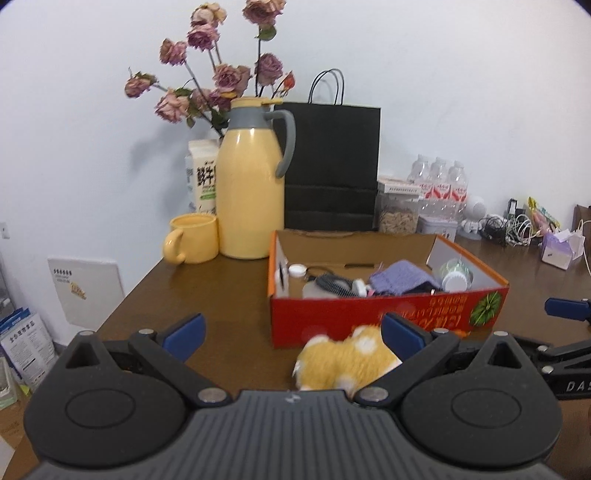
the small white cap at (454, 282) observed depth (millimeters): 361
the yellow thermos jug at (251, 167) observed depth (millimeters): 482
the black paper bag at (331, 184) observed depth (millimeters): 636
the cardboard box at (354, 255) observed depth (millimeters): 509
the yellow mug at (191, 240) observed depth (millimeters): 495
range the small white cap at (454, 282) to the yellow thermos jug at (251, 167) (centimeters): 39.2
